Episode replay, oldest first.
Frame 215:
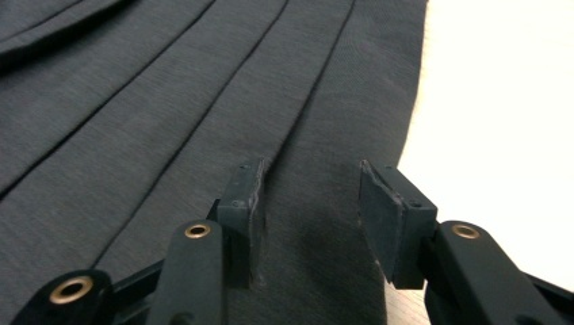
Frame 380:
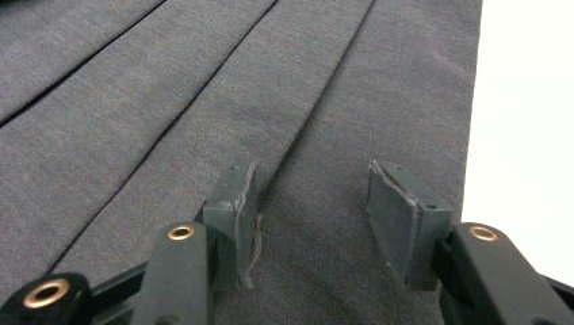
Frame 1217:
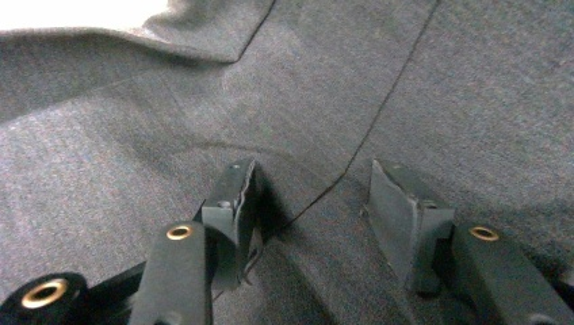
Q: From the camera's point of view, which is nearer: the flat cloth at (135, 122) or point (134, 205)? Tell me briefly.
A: The closer one is point (134, 205).
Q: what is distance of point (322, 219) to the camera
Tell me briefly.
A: Estimated at 11.1 cm.
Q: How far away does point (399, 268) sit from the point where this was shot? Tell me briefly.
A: The depth is 7.9 cm.
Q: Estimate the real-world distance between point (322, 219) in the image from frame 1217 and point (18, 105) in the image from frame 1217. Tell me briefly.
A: I'd say 18.4 cm.
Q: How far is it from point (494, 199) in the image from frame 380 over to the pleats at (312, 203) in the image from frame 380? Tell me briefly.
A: I'd say 7.6 cm.
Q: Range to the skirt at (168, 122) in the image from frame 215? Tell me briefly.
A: Looks like 16.7 cm.
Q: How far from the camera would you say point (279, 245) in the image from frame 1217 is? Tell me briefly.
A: Roughly 11.2 cm from the viewpoint.
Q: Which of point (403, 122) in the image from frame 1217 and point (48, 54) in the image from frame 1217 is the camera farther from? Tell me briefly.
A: Point (48, 54) in the image from frame 1217 is the farther one.
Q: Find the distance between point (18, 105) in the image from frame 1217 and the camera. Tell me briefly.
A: Its depth is about 16.7 cm.
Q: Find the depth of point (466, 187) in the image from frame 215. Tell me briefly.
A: That's 13.9 cm.
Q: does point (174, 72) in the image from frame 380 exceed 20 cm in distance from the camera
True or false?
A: false
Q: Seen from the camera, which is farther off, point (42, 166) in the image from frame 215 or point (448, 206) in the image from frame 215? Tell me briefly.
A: Point (42, 166) in the image from frame 215 sits farther back.
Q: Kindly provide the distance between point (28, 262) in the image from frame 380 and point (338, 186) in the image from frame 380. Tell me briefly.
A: About 9.8 cm, straight-line.
